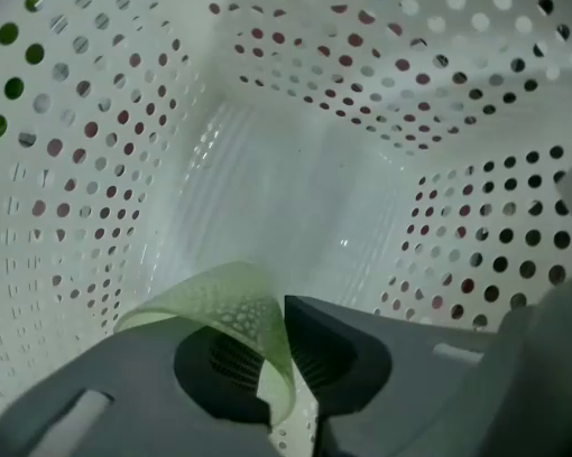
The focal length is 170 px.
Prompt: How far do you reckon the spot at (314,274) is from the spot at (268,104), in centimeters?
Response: Approximately 18.1 centimeters.

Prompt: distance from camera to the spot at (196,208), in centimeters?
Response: Approximately 16.0 centimeters.

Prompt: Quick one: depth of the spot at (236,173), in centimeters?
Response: Approximately 15.7 centimeters.

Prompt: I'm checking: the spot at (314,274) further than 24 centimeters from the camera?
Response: No.

